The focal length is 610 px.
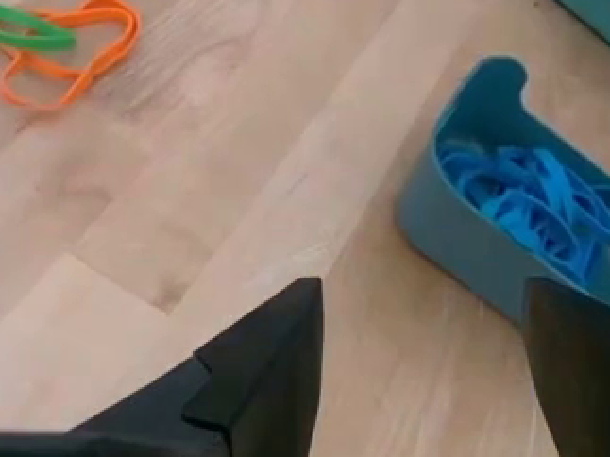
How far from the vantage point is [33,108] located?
272mm

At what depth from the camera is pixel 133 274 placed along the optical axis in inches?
9.96

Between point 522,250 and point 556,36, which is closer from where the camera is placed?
point 522,250

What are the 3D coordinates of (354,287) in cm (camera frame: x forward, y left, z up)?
(28.0, -2.3, -2.7)

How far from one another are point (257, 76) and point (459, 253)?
0.138 m

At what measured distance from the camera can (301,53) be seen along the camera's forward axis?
336 millimetres

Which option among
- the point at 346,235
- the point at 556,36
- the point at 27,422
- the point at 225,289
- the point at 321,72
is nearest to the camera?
the point at 27,422

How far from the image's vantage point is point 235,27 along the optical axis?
0.329 metres

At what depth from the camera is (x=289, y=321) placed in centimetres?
8.7

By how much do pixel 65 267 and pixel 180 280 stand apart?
1.71 inches

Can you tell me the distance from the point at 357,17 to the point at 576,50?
0.177 metres

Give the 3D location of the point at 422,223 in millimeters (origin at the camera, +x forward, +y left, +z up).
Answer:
(279, -54, 2)

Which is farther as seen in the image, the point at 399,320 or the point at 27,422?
the point at 399,320

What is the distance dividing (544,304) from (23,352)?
0.195 meters

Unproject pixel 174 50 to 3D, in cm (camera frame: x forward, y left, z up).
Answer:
(31.0, 6.4, 8.9)

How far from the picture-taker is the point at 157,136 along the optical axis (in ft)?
0.934

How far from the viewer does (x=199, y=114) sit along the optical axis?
0.975 feet

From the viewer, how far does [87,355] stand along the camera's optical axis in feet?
0.769

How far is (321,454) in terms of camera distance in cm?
24.3

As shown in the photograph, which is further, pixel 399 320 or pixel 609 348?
pixel 399 320

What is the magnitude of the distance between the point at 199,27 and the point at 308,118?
2.92 inches

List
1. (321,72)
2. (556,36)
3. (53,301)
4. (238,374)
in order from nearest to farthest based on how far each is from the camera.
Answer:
(238,374)
(53,301)
(321,72)
(556,36)

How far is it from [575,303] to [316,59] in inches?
10.69
